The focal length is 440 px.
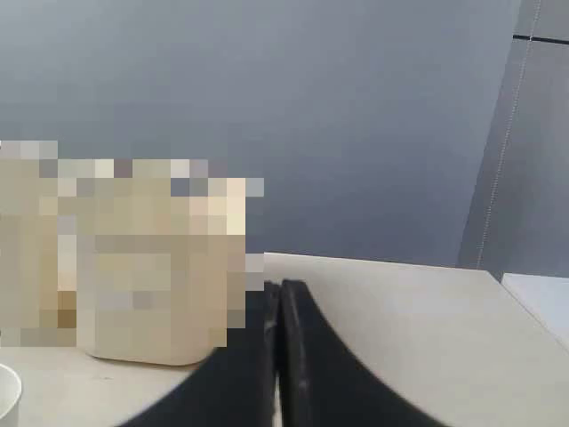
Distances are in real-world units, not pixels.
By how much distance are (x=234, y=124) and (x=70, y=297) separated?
544 mm

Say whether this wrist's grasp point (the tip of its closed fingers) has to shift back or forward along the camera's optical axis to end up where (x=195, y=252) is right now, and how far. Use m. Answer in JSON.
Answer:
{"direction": "forward", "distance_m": 0.273}

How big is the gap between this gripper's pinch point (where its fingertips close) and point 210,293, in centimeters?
31.6

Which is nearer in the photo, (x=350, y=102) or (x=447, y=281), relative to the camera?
(x=447, y=281)

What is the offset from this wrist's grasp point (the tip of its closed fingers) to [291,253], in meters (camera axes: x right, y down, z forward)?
(0.019, 0.106, 0.920)

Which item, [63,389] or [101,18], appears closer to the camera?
[63,389]

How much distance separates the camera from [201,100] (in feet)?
3.052

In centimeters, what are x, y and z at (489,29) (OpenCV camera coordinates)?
(41.3, -33.1, 88.8)

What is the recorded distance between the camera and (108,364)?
0.440 metres

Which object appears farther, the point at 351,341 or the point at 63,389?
the point at 351,341

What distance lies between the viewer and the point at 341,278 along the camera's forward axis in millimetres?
645

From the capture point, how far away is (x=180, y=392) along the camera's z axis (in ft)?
0.221

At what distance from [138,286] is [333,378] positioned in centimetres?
36.3

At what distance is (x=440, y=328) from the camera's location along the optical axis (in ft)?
1.792

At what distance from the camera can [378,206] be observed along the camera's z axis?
1003 mm

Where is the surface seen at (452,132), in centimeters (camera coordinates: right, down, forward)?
(36.4, -13.6, 95.0)

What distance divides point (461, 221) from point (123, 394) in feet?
2.743

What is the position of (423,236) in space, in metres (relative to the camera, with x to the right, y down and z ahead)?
(0.328, 0.096, 1.027)

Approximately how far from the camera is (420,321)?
0.558m

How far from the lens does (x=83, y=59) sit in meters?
0.907

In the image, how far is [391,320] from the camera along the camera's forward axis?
0.553 metres

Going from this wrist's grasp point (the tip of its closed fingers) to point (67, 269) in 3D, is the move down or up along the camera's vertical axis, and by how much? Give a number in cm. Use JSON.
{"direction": "down", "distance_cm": 3.7}

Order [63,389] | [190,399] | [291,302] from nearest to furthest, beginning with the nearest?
[190,399]
[291,302]
[63,389]

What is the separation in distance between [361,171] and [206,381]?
3.048ft

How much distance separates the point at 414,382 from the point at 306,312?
0.413 m

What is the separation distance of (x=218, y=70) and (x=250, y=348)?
0.887m

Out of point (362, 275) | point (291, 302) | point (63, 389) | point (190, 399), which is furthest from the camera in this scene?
point (362, 275)
